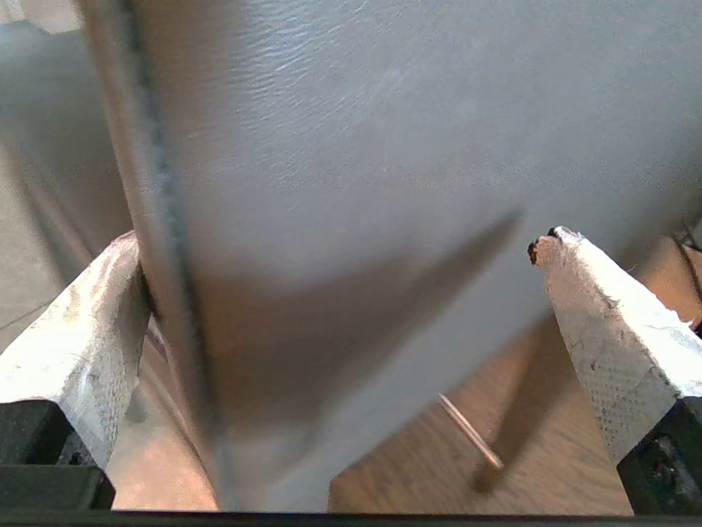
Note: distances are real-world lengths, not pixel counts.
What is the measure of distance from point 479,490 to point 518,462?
0.089 meters

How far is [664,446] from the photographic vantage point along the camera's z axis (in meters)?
0.088

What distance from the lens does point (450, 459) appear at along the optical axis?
31.33 inches

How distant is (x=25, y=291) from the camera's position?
963mm

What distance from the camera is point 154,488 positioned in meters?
0.706

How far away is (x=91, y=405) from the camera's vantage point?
0.288 ft

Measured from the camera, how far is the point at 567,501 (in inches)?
30.16

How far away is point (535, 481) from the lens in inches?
30.85

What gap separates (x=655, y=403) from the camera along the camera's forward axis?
9.2 cm

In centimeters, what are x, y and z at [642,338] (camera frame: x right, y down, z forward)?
(5.7, 1.5, 9.7)

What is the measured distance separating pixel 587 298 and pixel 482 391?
2.728 feet

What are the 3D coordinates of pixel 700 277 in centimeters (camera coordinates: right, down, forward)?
(58.0, 2.4, 83.3)

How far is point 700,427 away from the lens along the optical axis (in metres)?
0.081

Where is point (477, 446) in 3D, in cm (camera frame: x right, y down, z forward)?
(21.4, 31.0, 81.7)
